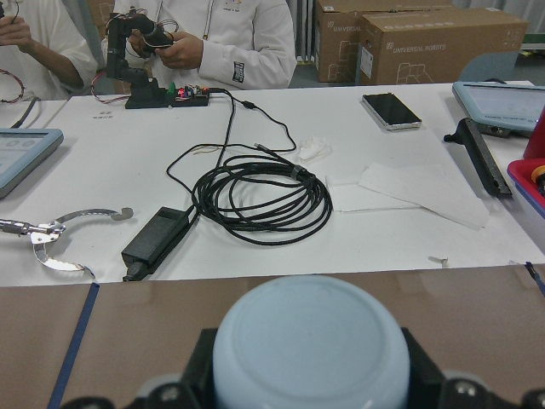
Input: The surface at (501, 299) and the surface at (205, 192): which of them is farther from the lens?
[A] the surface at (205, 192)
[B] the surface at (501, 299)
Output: [A]
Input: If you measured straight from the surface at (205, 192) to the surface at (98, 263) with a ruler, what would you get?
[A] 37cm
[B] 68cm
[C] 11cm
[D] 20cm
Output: [D]
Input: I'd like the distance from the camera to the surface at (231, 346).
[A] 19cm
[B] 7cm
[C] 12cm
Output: [C]
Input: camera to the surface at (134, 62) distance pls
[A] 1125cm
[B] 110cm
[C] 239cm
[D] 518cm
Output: [B]
